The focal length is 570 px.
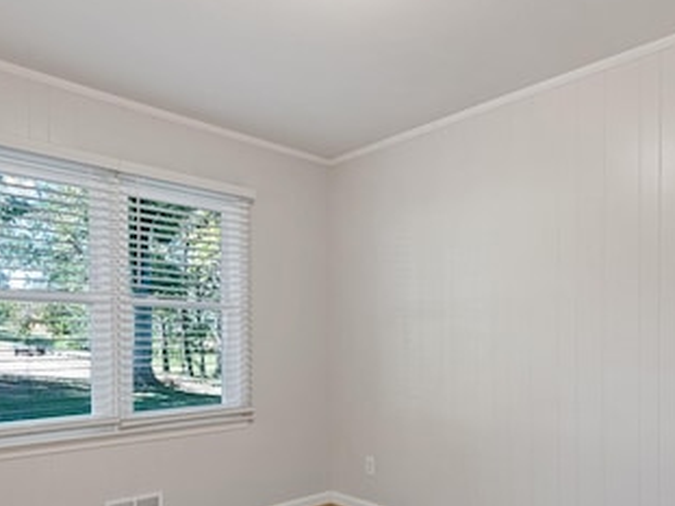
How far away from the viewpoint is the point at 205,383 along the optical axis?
359 centimetres

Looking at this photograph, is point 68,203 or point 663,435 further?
point 68,203

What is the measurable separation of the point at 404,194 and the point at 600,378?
1.70 meters

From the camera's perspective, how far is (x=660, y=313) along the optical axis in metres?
2.52

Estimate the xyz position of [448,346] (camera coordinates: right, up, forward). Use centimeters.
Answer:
(67, -59, 341)

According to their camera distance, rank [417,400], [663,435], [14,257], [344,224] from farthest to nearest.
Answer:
[344,224]
[417,400]
[14,257]
[663,435]

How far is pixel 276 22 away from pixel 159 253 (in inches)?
59.4

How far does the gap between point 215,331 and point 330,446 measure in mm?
1248

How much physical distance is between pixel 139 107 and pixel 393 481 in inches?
108

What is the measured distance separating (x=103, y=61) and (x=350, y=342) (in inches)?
87.4

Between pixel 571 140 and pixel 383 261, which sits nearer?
pixel 571 140

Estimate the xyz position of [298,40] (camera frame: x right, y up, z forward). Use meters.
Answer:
(-0.16, 0.90, 2.73)

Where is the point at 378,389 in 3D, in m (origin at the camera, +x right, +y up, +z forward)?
(0.28, -0.95, 3.81)

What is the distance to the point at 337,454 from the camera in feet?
13.3

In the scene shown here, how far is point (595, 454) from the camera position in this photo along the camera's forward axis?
2634mm

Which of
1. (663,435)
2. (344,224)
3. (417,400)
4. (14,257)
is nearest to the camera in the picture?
(663,435)

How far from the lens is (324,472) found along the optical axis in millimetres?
4030

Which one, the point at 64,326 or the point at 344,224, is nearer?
the point at 64,326

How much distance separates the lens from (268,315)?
3.87m

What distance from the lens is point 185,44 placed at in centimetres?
279

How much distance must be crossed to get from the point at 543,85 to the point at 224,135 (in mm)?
1910

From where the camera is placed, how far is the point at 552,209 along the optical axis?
9.81ft

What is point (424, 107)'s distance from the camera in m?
3.45
